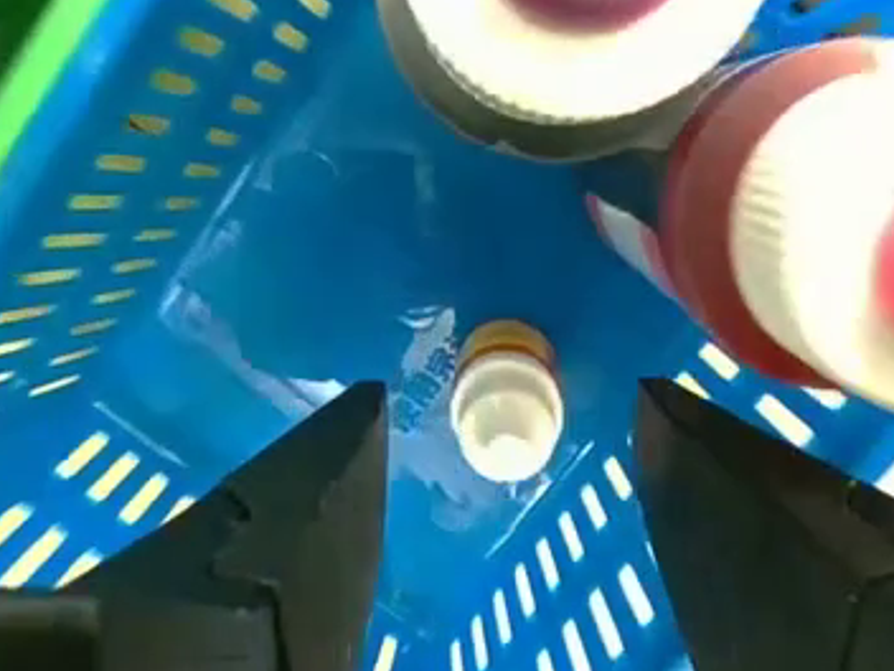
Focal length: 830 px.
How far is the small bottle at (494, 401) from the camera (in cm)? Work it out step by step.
Physical size ~ 1.8 cm
Edges: (450, 401), (562, 401)
Size in the image = 562 - 450 = 112 px
Distance from the camera = focal length * physical size / size in the image = 830 * 1.8 / 112 = 13.3 cm
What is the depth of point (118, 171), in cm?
11.9
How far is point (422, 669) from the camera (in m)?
0.161
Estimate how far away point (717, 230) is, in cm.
7.6
